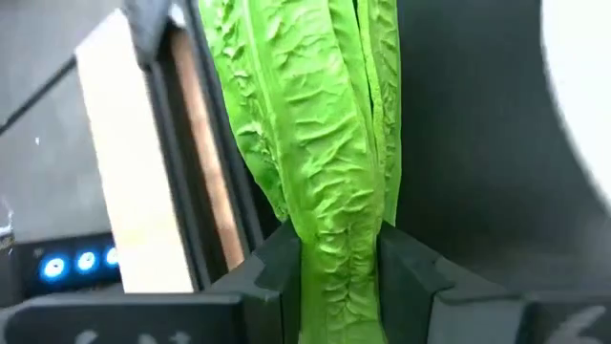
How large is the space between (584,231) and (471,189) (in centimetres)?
5.1

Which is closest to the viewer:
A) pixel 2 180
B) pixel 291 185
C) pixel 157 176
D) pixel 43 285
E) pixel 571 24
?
pixel 291 185

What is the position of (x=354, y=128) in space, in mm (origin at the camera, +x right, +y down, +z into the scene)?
(12, -12, 81)

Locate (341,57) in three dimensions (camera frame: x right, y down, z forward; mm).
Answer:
(9, -30, 79)

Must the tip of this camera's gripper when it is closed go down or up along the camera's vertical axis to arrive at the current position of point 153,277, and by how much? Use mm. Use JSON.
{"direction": "down", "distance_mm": 73}

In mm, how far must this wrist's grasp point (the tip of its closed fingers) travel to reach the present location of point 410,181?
86

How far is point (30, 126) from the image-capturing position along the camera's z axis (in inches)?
83.73

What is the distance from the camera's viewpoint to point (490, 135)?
0.160 metres

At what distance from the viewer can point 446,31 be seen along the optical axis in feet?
0.557

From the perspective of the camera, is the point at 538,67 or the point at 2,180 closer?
the point at 538,67

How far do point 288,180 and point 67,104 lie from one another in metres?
2.399

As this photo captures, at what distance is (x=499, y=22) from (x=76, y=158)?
89.34 inches

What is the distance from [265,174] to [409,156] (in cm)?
10.6

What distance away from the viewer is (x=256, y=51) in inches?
3.16

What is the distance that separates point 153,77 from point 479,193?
26.1cm

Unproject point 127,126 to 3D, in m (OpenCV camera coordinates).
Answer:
(-0.172, -0.046, 0.293)

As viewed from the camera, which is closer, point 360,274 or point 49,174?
point 360,274

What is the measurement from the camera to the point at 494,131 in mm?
159

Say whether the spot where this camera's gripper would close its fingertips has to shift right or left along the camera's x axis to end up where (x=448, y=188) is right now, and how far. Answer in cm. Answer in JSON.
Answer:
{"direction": "right", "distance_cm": 6.7}

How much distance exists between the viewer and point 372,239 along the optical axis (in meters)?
0.087

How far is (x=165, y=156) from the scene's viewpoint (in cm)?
25.4

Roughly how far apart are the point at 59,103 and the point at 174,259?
7.550 ft

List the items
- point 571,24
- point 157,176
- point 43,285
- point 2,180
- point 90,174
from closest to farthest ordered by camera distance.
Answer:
1. point 571,24
2. point 157,176
3. point 43,285
4. point 90,174
5. point 2,180

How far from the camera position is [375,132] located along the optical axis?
0.295 ft

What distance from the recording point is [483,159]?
162 mm

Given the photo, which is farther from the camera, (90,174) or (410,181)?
(90,174)

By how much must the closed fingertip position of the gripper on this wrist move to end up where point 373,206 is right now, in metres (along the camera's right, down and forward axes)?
(0.008, -0.010, -0.025)
